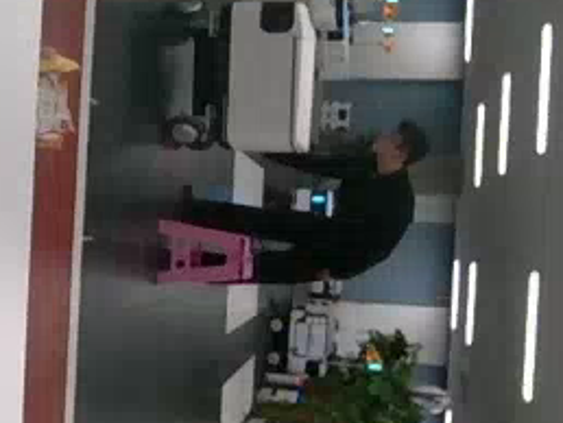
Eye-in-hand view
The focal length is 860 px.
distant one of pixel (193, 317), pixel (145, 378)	pixel (193, 317)
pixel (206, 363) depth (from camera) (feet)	19.3
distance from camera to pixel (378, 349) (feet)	30.4
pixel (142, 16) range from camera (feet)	12.5
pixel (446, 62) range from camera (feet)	31.4
